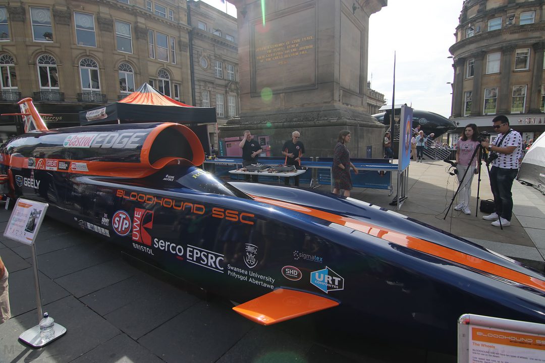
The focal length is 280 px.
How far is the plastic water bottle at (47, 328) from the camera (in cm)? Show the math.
Endpoints: (46, 312), (45, 342)
Physical size ~ 23.2 cm
Size in the image = sqrt((46 - 45)**2 + (342 - 312)**2) = 30 px
Depth = focal length * physical size / size in the image = 280 * 23.2 / 30 = 216.5 cm
